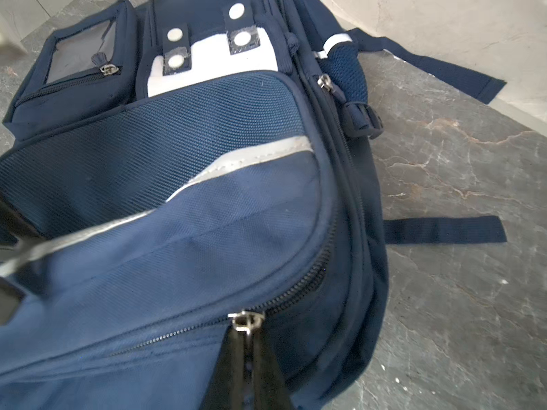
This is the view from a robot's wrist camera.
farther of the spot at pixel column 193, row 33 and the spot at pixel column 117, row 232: the spot at pixel column 193, row 33
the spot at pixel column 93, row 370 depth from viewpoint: 9.8cm
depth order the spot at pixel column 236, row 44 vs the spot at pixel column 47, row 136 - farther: the spot at pixel column 236, row 44
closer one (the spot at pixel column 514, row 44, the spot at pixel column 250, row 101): the spot at pixel column 250, row 101
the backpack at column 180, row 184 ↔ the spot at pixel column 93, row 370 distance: 9.6cm
